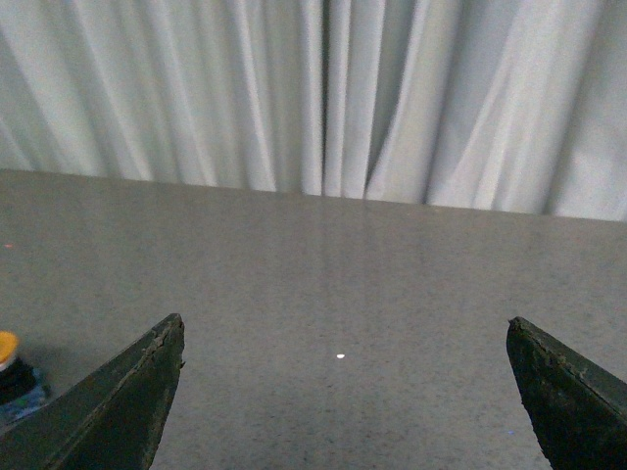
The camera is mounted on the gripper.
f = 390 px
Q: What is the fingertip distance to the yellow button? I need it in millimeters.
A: 343 mm
